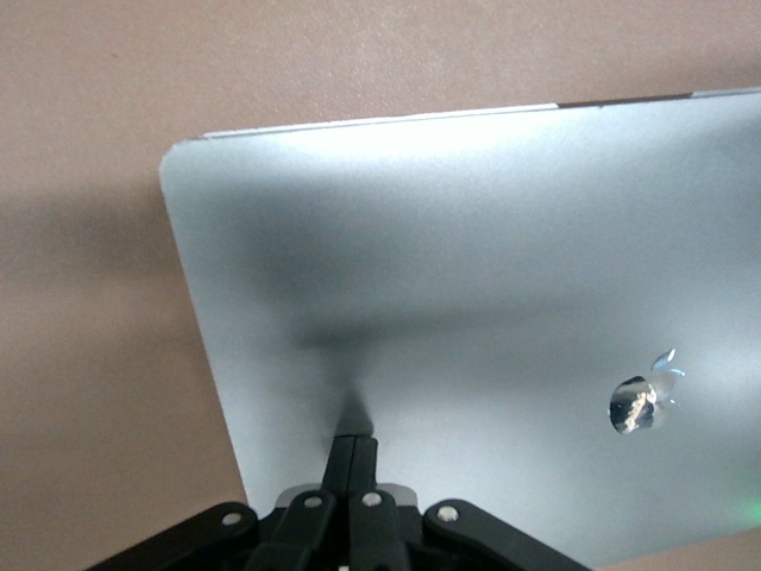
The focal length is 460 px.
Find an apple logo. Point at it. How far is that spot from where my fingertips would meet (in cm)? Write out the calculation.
Where the fingertips would meet: at (355, 465), depth: about 16.4 cm
Apple logo: at (640, 401), depth: about 20.0 cm
Forward = object depth - fingertip depth = 20.0 - 16.4 = 3.6 cm
Right of the fingertips: about 12.2 cm
Down from the fingertips: about -1.4 cm
Total distance = sqrt(forward^2 + right^2 + down^2) = sqrt(3.6^2 + 12.2^2 + (-1.4)^2) = 12.8 cm
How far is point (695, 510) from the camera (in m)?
0.23
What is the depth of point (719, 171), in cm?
17.8
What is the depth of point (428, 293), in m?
0.17
